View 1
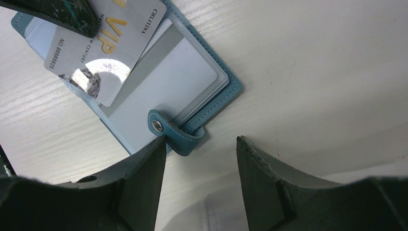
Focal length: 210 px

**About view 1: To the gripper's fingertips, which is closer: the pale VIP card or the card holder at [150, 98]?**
card holder

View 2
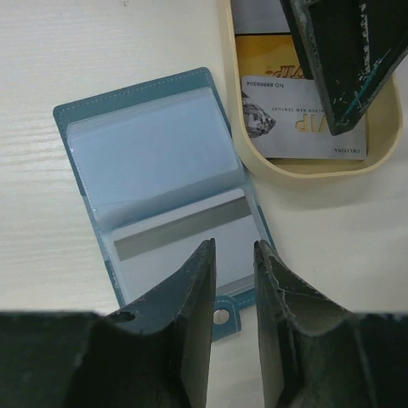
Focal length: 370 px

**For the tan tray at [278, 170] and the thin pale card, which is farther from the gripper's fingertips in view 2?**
thin pale card

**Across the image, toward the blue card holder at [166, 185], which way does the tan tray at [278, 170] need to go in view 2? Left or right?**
left

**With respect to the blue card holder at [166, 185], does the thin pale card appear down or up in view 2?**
up

